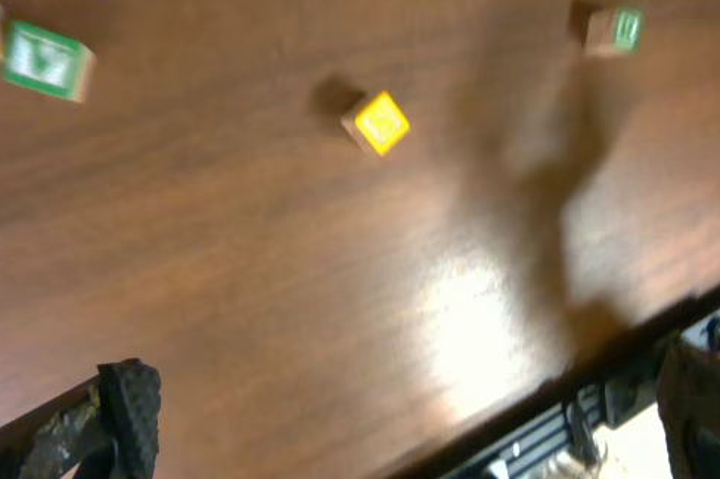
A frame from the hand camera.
Operator: What's the left-right separation from the fingertips to the cube at (614, 34)? I need it in mm. A rough figure will do.
Robot: 186 right
Operator: Using the camera on my hand, how far up or down is the block at (49, 61) from where I point? I need it in mm. A rough figure will do.
Robot: 36 up
Operator: What's the along-axis gap between the gripper tips and the cube at (614, 34)? I need it in mm. A rough figure will do.
Robot: 356
